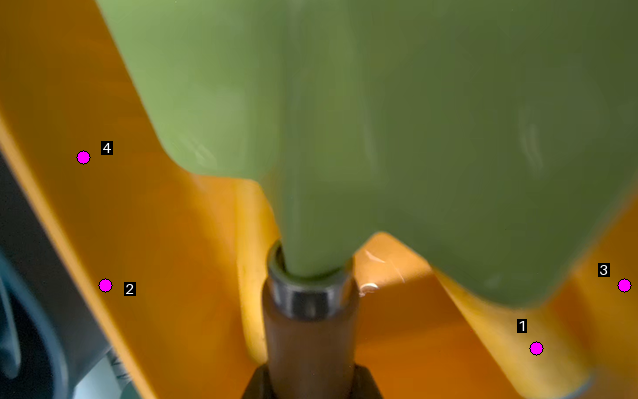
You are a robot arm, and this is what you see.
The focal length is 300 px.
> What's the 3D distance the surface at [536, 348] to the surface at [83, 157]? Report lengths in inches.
6.7
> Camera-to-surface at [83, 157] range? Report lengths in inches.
4.2
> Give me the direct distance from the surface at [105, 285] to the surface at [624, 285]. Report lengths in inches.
6.3
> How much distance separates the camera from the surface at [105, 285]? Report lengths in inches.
4.0
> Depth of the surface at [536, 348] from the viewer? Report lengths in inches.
3.8
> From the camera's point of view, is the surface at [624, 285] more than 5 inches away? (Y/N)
N
